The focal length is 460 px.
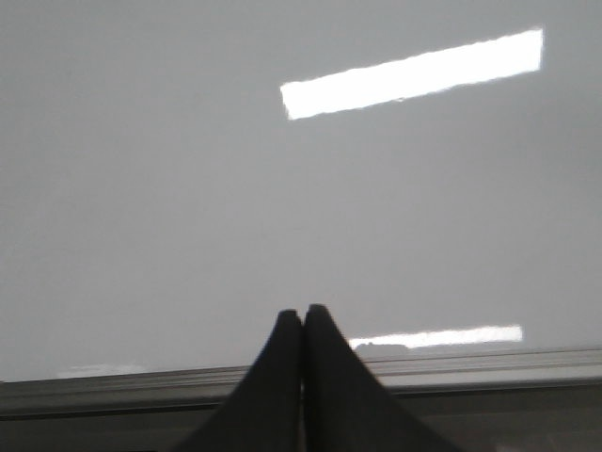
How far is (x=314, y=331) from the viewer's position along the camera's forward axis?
3.89 inches

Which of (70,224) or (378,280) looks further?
(70,224)

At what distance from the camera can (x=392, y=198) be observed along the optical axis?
31.3cm

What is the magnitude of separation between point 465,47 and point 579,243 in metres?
0.156

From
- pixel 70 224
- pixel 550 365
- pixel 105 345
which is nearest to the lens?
pixel 550 365

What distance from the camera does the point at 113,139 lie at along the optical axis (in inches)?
14.31

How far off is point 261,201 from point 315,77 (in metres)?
0.104

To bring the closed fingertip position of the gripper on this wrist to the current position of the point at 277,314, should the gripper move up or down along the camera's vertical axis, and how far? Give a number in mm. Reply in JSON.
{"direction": "down", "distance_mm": 33}

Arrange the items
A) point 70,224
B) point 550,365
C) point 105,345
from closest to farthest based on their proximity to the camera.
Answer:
point 550,365 → point 105,345 → point 70,224

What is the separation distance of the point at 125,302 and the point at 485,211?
0.252 m

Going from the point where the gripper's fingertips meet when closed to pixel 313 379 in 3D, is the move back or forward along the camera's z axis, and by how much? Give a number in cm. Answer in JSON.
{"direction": "back", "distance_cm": 3.1}

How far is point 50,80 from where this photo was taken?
391 mm

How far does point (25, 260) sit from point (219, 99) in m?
0.189

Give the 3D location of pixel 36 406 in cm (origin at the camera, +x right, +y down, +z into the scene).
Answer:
(-18.2, 12.8, 31.4)

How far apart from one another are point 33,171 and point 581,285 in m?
0.399

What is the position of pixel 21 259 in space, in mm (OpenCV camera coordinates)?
(-213, 32, 348)

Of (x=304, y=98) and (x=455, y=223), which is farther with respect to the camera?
(x=304, y=98)

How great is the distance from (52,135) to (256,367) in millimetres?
361

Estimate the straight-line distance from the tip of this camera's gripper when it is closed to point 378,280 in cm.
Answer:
18.9

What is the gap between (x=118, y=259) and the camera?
33.4 cm

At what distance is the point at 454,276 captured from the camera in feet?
0.960

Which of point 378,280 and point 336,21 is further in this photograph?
point 336,21

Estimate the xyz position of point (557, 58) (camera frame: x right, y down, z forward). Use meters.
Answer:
(0.174, -0.108, 0.321)

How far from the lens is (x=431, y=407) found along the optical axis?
287 mm

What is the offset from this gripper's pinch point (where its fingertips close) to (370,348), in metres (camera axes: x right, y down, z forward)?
(0.040, 0.051, 0.173)

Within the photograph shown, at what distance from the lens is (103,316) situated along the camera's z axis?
324mm

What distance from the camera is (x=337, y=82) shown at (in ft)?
1.129
